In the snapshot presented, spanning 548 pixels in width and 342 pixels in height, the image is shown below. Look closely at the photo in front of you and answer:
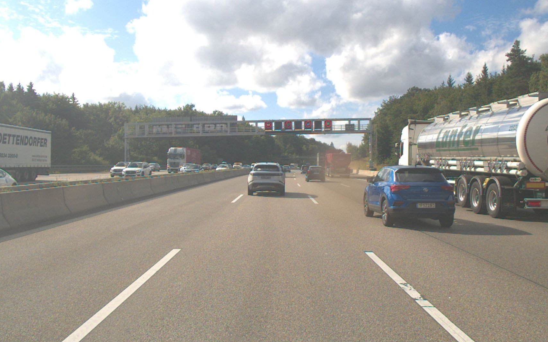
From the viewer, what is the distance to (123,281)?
6.85 metres

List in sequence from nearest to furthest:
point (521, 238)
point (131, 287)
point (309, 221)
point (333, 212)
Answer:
point (131, 287)
point (521, 238)
point (309, 221)
point (333, 212)

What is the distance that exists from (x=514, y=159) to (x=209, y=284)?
12.3m

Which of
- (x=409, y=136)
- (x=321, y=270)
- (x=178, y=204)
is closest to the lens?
(x=321, y=270)

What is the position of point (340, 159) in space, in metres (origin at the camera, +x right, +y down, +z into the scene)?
(8.30, -1.41, 64.98)

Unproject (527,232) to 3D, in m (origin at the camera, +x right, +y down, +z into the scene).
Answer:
(6.06, 1.40, 12.37)

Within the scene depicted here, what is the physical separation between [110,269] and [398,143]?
2224cm

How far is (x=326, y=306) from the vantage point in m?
5.71

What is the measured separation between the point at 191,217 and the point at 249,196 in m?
10.3

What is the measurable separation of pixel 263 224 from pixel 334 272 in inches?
239

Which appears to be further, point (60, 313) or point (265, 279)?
point (265, 279)

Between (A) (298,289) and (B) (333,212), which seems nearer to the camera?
(A) (298,289)

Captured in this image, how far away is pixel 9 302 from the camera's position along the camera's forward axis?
228 inches

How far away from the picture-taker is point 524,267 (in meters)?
8.02

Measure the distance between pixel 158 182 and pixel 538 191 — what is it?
1863 centimetres

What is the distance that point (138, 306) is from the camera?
18.9ft

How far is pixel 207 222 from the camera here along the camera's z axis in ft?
45.8

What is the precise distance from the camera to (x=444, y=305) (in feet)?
19.2

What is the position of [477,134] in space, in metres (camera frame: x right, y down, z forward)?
(7.04, -1.18, 17.87)

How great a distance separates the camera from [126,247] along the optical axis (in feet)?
31.8

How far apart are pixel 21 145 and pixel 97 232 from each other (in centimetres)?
3165

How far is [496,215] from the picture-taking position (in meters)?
16.5

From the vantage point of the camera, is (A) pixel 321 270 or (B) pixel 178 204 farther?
(B) pixel 178 204
